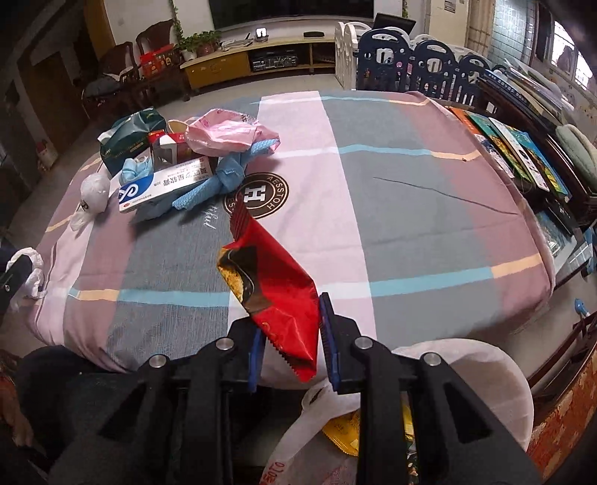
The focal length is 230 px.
* **point <399, 334> z-depth:** 17.3 cm
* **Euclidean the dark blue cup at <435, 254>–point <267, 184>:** Not in this picture
